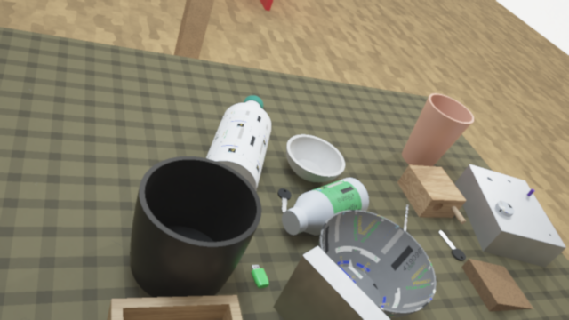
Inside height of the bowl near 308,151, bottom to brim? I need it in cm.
2.9 cm
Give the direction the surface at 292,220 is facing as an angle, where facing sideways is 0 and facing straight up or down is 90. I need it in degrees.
0 degrees
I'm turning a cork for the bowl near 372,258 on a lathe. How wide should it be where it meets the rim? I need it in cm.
13.1 cm
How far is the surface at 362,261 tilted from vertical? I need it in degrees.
39 degrees
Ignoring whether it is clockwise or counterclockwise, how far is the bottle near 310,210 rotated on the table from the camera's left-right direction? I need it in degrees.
41 degrees
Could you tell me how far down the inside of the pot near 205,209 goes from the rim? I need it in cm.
9.3 cm
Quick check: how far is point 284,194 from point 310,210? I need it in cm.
7.8 cm
